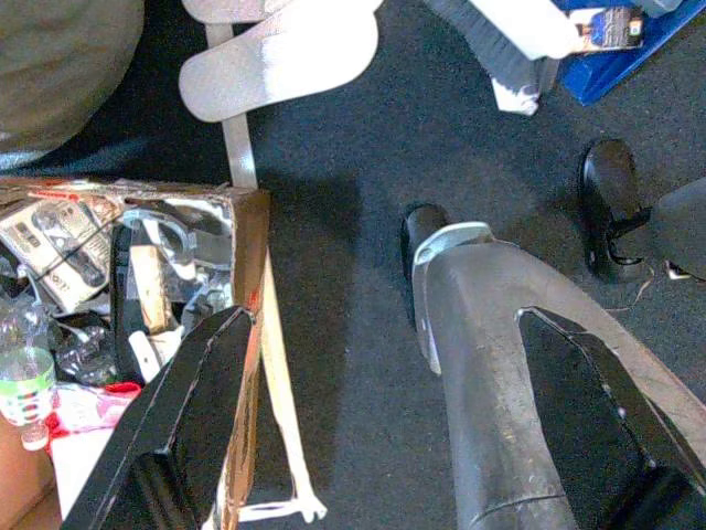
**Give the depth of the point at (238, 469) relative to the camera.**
The camera is 548 millimetres from the point at (238, 469).

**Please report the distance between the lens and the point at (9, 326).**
The depth is 501 millimetres.

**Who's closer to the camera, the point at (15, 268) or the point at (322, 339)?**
The point at (15, 268) is the nearer one.

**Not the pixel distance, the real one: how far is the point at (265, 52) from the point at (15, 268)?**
I'd say 387 millimetres.

